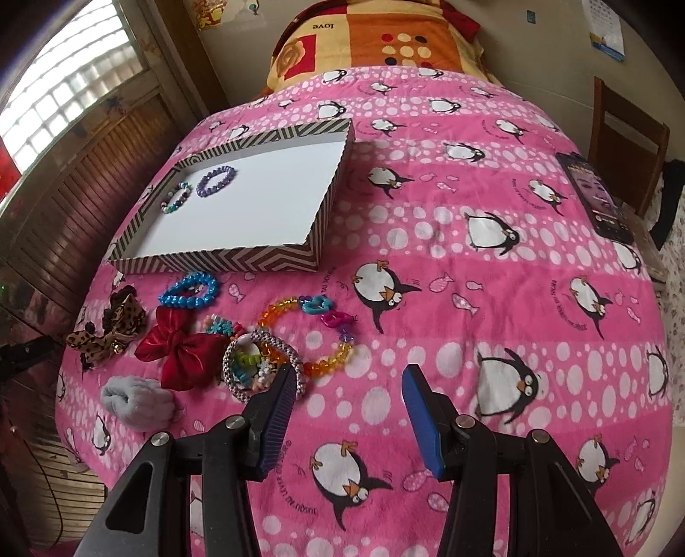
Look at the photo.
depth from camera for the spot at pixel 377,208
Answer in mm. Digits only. 240
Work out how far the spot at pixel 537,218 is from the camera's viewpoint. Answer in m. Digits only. 0.20
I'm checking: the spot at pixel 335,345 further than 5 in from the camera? yep
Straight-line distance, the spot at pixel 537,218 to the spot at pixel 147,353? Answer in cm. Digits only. 40
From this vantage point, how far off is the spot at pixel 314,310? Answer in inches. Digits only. 7
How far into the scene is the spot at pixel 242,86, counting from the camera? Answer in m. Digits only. 0.63
